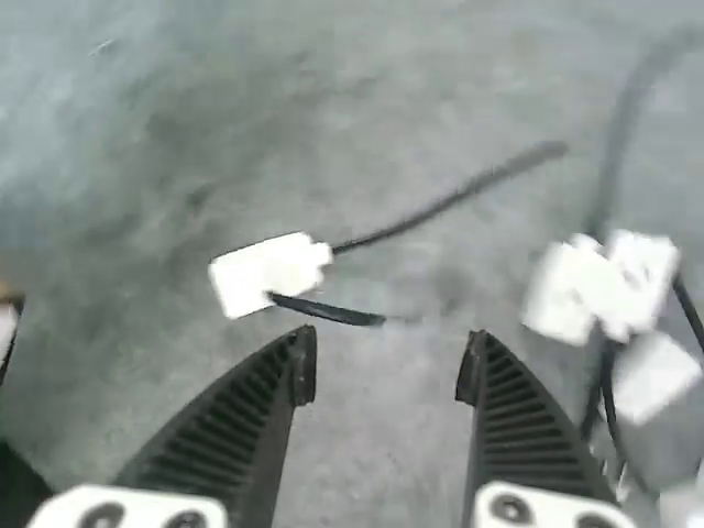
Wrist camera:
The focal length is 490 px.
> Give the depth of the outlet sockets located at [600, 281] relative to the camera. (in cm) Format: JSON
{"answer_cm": 26.1}
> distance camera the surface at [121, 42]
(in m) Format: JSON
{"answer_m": 0.235}
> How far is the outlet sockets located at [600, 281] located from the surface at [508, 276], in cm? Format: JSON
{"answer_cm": 4.6}
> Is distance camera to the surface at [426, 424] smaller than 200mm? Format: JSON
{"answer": false}
